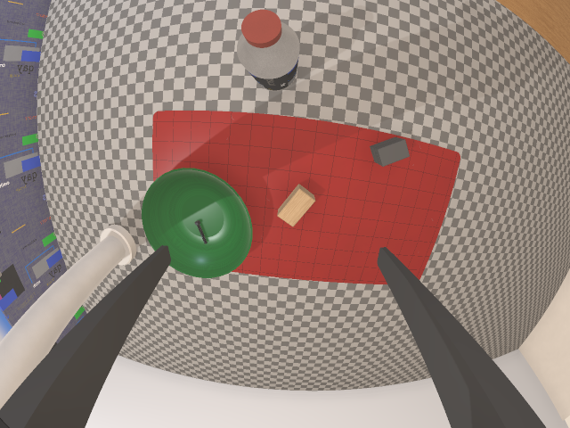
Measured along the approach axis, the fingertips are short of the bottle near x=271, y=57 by 11.7 cm.
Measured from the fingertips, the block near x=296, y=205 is 25.3 cm away.
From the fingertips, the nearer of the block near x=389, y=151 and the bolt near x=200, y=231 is the block.
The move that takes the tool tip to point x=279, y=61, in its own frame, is 0.2 cm to the right, 11.8 cm up and 12.7 cm forward.
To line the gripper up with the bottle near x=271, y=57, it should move 0.5 cm to the left and 12.0 cm up.
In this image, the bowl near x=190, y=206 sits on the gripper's left.
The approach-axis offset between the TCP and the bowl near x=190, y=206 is 27.6 cm.
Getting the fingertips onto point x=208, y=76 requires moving 11.0 cm to the left, 14.1 cm up and 27.8 cm forward.
